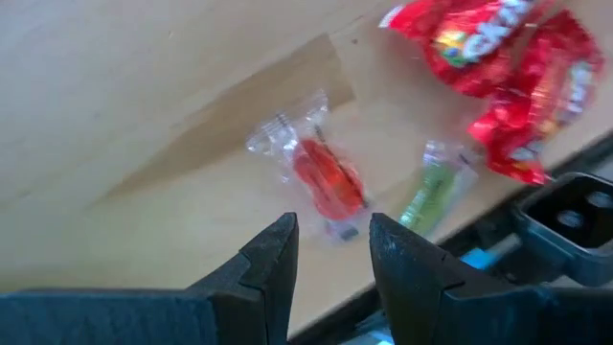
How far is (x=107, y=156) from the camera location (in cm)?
12.3

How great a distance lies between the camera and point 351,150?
5.87 inches

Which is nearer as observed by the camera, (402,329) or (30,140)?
(402,329)

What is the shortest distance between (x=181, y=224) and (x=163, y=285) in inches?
1.34

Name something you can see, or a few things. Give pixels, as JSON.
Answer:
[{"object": "clear-wrapped red sweet", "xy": [321, 177]}, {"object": "clear-wrapped green sweet", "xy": [427, 192]}]

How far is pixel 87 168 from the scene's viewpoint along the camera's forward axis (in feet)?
0.402

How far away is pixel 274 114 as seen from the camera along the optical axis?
134 mm

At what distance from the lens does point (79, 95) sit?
0.114m

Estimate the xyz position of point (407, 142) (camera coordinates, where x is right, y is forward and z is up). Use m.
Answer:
(0.050, 0.155, 0.016)

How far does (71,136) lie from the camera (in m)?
0.117

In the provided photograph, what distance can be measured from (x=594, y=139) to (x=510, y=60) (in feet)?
0.343

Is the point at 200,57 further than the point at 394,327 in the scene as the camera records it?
Yes

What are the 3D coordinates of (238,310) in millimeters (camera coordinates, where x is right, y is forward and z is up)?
(-9, 40, -17)

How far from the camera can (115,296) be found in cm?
3.4

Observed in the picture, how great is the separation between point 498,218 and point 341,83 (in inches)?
5.02

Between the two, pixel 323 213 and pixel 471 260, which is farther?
pixel 471 260

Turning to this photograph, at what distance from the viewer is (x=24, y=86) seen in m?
0.109

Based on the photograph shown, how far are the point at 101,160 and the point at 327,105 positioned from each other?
9.6 centimetres
